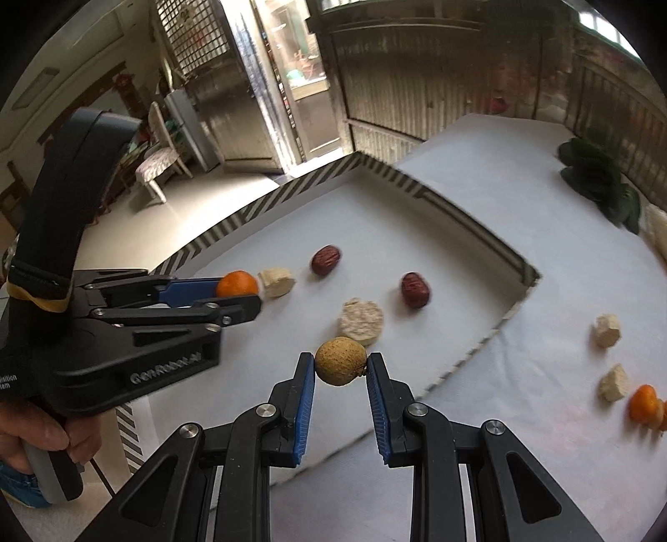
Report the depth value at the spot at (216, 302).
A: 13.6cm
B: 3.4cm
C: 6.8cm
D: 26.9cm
A: 13.6cm
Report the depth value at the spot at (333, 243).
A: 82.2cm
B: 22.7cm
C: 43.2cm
B: 22.7cm
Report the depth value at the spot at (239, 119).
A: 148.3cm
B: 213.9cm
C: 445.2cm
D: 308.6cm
A: 148.3cm
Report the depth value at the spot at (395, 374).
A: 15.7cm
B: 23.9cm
A: 15.7cm
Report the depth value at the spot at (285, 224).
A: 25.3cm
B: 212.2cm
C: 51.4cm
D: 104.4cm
A: 25.3cm
